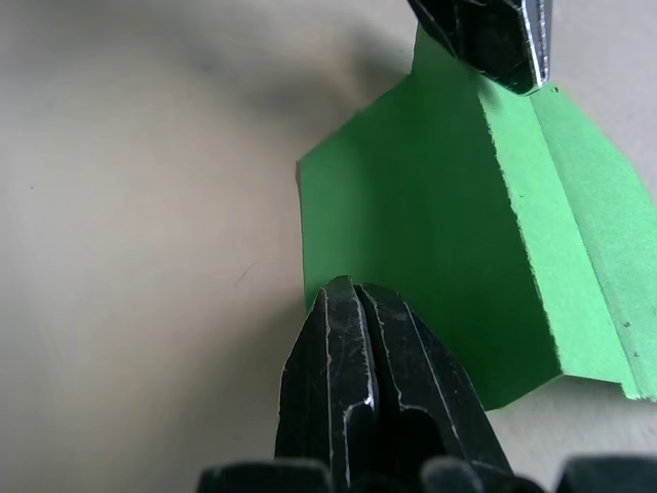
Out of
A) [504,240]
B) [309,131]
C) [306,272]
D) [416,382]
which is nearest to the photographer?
[416,382]

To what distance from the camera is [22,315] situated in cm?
10.1

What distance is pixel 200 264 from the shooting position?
0.364 feet

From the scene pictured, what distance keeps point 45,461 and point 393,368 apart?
0.271 feet

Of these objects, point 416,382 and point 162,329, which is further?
point 162,329

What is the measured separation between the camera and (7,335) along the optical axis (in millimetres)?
99

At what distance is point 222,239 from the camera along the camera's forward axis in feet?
0.38

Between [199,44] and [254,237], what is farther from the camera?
[199,44]

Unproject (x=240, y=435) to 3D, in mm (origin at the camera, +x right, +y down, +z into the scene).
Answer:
(-20, 44, 91)

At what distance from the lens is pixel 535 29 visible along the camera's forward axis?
91mm

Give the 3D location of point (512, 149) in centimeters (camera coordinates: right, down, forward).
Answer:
(4.6, -2.4, 10.0)

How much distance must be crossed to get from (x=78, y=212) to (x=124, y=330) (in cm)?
4.0

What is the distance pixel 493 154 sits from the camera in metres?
0.09

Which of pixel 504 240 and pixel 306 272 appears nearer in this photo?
pixel 504 240

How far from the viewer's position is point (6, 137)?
0.12 metres

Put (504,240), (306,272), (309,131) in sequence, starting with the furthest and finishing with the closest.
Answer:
(309,131) > (306,272) > (504,240)

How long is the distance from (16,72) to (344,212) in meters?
0.12

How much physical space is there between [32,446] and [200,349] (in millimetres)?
41

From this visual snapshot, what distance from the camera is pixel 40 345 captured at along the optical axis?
0.10m

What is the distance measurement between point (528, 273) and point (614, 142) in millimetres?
95

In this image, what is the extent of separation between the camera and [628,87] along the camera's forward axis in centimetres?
15.5

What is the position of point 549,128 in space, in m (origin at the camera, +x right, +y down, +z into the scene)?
(0.069, -0.036, 0.125)
